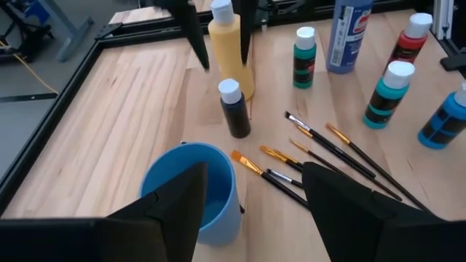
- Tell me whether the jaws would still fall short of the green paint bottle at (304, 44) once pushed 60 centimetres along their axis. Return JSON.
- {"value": false}
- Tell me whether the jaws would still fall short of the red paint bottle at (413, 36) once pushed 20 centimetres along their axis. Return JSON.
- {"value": true}
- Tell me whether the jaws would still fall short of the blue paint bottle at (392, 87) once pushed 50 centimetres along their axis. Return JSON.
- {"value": false}
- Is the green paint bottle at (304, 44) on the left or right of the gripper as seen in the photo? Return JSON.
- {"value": "right"}
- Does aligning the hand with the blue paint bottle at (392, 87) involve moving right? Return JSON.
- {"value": true}
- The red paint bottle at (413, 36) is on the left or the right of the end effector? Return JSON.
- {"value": "right"}
